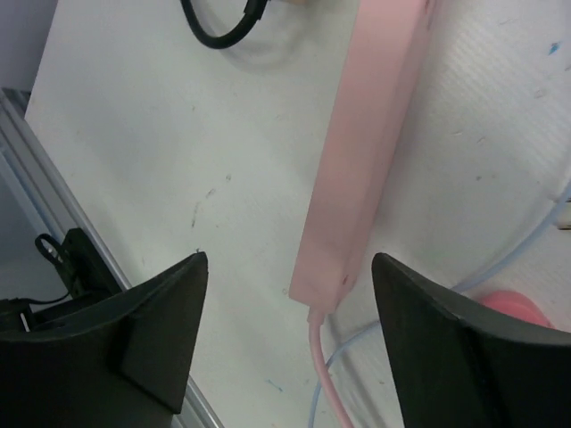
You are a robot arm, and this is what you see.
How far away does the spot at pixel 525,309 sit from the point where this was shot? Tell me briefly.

Maybe 16.3cm.

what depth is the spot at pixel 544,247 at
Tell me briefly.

16.7cm or so.

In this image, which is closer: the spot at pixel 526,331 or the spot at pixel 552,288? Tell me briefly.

Going with the spot at pixel 526,331.

